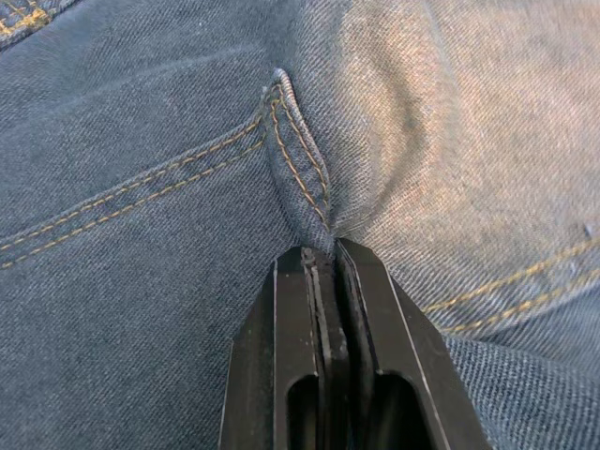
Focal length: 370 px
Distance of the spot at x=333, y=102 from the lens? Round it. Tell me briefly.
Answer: Maybe 10 centimeters.
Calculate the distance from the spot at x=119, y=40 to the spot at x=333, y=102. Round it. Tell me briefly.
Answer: Roughly 8 centimeters.
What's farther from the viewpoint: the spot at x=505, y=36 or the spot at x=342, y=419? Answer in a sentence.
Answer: I think the spot at x=505, y=36.
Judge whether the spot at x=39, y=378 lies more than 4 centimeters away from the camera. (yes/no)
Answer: yes
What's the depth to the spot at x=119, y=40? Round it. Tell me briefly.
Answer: 13 centimeters, roughly.
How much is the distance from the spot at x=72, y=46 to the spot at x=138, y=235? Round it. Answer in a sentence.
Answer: My estimate is 8 centimeters.
